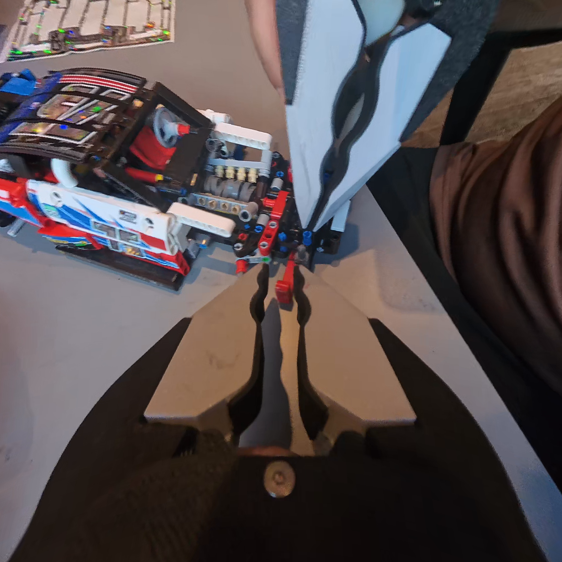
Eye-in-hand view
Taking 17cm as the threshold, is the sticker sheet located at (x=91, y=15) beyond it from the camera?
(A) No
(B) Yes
B
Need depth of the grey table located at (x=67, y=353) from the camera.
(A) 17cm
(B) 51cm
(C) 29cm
A
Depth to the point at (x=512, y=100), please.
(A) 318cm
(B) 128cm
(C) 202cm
B
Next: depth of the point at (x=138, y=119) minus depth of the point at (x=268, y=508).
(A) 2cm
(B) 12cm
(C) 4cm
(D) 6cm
B
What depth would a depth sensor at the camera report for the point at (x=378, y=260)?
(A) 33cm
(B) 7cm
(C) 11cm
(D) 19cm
D
